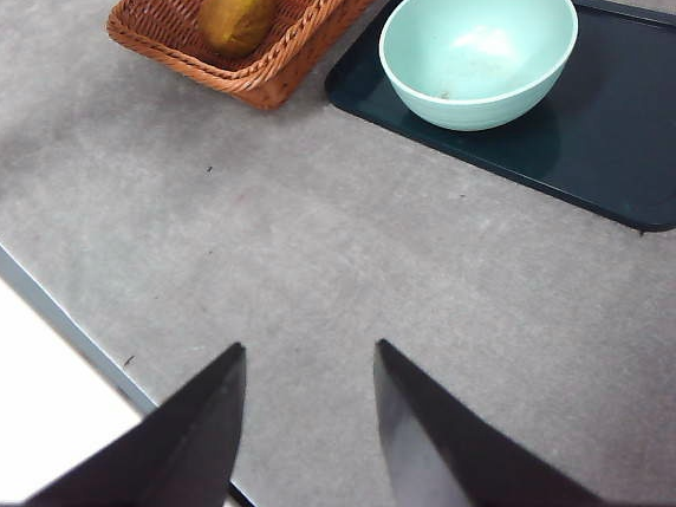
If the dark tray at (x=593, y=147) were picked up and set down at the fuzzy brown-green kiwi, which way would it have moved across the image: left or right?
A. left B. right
A
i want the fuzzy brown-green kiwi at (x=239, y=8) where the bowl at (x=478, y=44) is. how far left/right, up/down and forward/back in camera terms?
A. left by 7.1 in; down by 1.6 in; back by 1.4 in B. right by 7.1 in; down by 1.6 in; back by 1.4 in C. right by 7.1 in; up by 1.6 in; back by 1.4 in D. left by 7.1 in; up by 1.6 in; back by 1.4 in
B
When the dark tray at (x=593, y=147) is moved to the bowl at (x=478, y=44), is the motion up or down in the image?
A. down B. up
B
